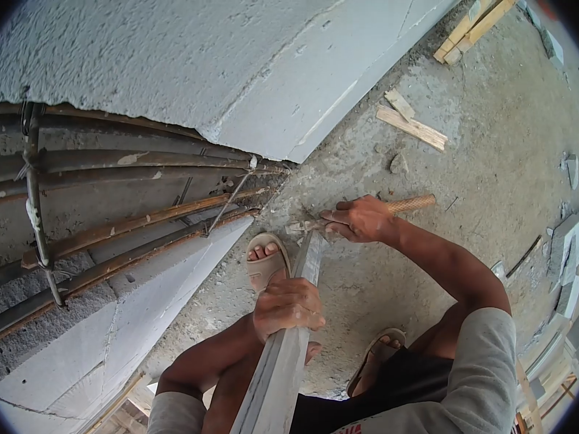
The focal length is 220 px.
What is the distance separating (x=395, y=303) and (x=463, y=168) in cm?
40.5

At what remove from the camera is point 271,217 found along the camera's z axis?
0.55 m

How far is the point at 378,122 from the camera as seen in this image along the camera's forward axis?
0.46 metres

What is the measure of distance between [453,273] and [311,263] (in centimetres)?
24.9

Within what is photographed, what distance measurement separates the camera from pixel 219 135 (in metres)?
0.12

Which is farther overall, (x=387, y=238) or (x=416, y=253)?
(x=387, y=238)

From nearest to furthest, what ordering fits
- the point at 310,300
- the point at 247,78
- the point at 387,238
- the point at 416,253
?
the point at 247,78
the point at 310,300
the point at 416,253
the point at 387,238

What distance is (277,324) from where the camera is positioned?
0.734ft

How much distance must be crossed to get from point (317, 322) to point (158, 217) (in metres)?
0.20

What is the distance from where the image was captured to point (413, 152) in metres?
0.45

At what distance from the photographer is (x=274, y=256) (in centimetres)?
53.9

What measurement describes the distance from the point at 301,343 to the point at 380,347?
0.46 metres

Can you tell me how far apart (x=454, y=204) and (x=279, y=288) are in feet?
1.57

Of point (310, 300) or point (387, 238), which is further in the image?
point (387, 238)

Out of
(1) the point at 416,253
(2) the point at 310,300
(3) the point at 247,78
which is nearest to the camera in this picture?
(3) the point at 247,78

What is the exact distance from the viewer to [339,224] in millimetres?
432

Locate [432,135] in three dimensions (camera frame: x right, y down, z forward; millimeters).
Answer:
(342, -195, 422)

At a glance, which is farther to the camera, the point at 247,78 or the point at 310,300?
the point at 310,300

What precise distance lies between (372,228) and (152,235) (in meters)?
0.36

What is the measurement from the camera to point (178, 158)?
0.12m

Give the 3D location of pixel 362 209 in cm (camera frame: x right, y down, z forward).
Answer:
(13.5, -1.5, 39.9)

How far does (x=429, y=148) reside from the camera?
439 mm

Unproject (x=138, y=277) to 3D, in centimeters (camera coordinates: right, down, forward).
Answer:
(-16.7, 6.7, 19.9)
